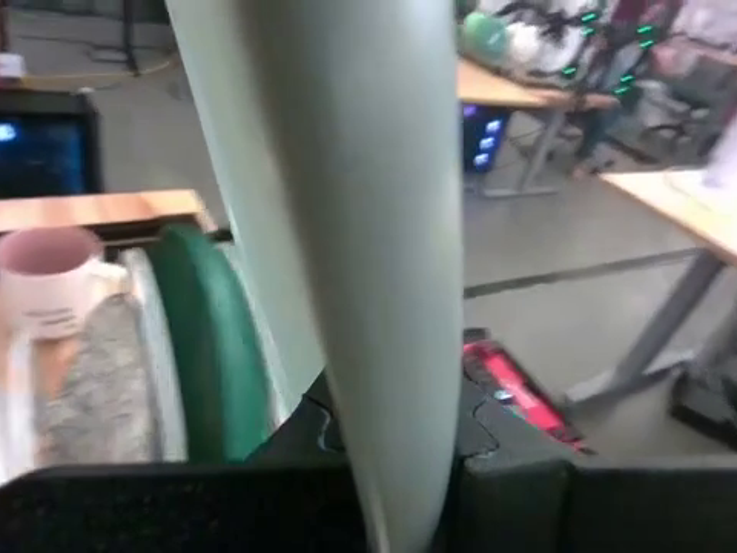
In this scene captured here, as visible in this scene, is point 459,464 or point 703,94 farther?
point 703,94

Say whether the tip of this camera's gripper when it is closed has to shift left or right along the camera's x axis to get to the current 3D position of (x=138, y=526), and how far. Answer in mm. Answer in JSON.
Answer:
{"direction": "left", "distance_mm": 23}

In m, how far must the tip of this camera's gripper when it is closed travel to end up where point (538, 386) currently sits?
1.316

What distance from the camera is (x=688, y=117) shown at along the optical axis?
4754 millimetres

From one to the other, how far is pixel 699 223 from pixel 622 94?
2.485 m

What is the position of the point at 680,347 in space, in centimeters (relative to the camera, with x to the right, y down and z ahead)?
(125.0, 28.6, 204.2)

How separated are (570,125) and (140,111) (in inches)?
113.44

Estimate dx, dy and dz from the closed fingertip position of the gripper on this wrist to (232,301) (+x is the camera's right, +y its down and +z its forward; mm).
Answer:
(-88, -3, 187)

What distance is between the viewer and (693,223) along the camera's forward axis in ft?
4.699

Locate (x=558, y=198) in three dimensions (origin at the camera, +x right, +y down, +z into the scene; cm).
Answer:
(134.1, -55.0, 359.4)

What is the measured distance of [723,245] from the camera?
135.4cm

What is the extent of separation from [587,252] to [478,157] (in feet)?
3.232

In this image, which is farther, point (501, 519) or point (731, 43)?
point (731, 43)

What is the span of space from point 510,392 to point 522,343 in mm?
885

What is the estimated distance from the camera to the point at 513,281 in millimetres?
2513

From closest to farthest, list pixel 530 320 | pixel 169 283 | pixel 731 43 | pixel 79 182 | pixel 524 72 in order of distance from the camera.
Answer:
pixel 169 283, pixel 79 182, pixel 530 320, pixel 524 72, pixel 731 43

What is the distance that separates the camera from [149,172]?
8.274 feet

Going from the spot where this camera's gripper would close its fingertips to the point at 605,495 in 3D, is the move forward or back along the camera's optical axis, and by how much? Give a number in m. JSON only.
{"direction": "back", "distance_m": 0.073}

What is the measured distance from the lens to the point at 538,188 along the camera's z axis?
362.4 cm

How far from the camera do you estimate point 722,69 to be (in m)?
4.504

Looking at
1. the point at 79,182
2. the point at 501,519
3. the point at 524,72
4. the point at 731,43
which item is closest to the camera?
the point at 501,519

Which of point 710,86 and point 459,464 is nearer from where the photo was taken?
point 459,464

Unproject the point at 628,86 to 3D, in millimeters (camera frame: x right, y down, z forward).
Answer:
(1799, -1312, 3501)

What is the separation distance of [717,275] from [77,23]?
465.5 centimetres

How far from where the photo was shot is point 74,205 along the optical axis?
71.3 centimetres

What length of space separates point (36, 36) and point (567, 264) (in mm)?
4181

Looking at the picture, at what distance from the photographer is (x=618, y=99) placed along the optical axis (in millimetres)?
3349
